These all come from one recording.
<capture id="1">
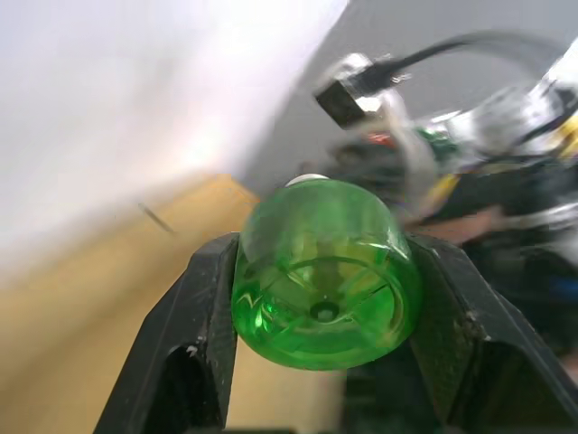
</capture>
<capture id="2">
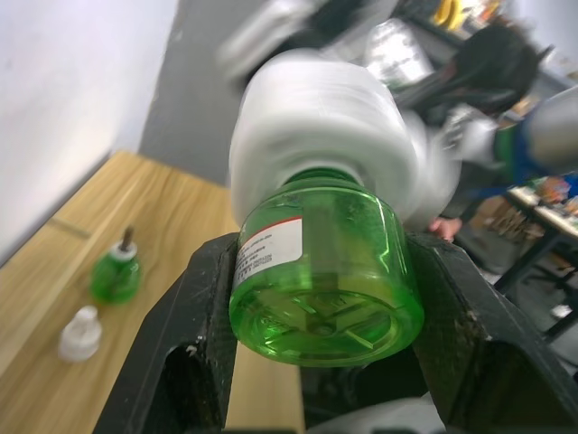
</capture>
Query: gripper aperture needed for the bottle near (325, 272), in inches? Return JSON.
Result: {"answer_in": 1.5}
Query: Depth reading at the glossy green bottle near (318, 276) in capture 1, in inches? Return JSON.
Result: {"answer_in": 2.8}
